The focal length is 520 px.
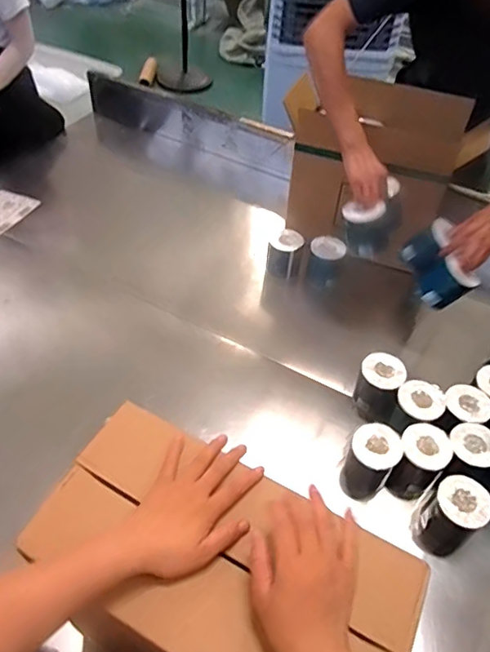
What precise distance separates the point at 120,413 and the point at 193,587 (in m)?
0.217

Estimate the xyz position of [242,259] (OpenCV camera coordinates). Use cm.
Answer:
(-0.7, -17.6, 136.3)

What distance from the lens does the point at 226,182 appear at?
1.821 m

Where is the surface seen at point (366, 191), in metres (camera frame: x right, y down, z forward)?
(0.265, -0.294, 1.132)

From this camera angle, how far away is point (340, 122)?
43.98 inches

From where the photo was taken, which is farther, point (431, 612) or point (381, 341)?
point (381, 341)

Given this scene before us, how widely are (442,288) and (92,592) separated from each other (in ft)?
3.092

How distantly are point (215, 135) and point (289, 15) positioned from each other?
1.090 m

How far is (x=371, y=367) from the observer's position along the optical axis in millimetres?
1086

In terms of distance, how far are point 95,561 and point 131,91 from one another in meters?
1.730

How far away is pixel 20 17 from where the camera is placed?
1.511 metres

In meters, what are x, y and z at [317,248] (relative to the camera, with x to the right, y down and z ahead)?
(0.188, -0.202, 1.351)

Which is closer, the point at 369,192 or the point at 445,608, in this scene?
the point at 445,608

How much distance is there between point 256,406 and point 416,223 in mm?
599

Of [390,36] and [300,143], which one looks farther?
[390,36]

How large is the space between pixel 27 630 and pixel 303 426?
0.803 m

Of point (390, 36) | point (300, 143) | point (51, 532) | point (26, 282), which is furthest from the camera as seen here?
point (390, 36)

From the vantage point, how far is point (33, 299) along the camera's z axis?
1.343m

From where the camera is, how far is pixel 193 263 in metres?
1.410

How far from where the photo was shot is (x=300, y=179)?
167.0 cm

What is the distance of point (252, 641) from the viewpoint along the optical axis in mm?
495

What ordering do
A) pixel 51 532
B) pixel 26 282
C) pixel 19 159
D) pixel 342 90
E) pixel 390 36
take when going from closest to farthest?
pixel 51 532 < pixel 342 90 < pixel 26 282 < pixel 19 159 < pixel 390 36

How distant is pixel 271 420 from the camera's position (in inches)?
47.15
